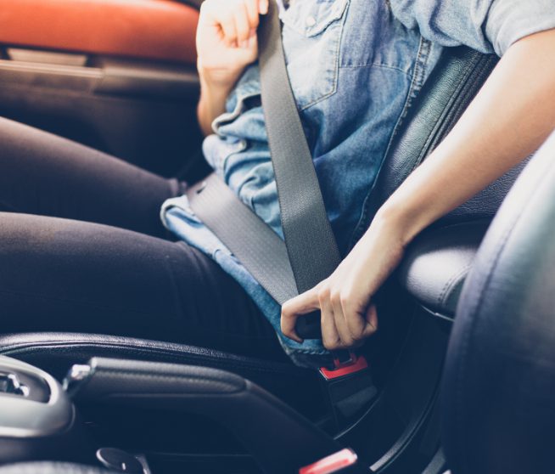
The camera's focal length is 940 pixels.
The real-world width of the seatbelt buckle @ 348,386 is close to 0.056 meters.
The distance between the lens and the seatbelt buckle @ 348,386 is 0.994 meters.
